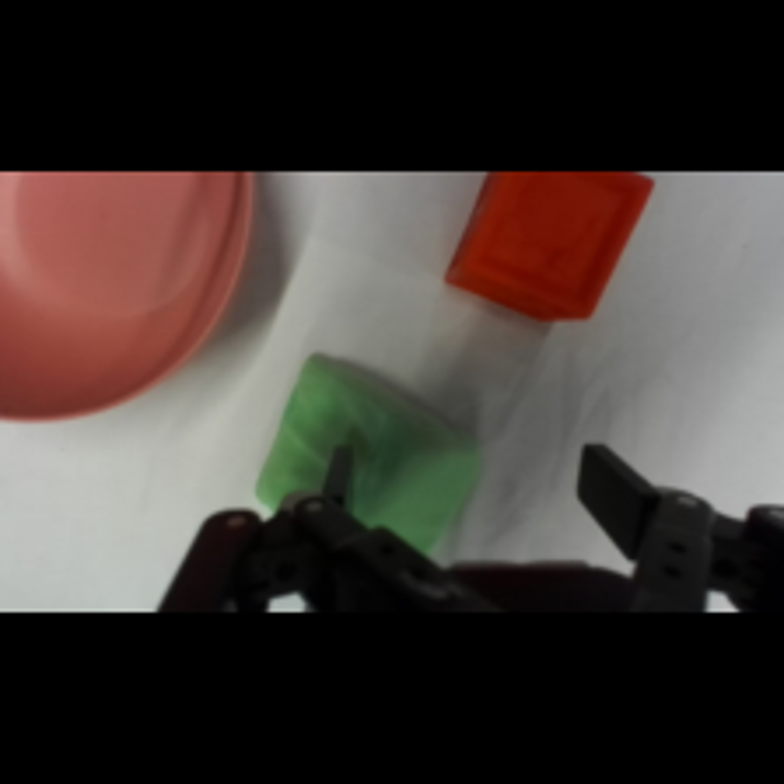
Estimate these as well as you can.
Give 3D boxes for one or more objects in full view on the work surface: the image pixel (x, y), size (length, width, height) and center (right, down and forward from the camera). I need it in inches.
red plastic cube: [544, 246], [2.3, 2.2, 2.1], [2.4, -2.6, 7.3] in

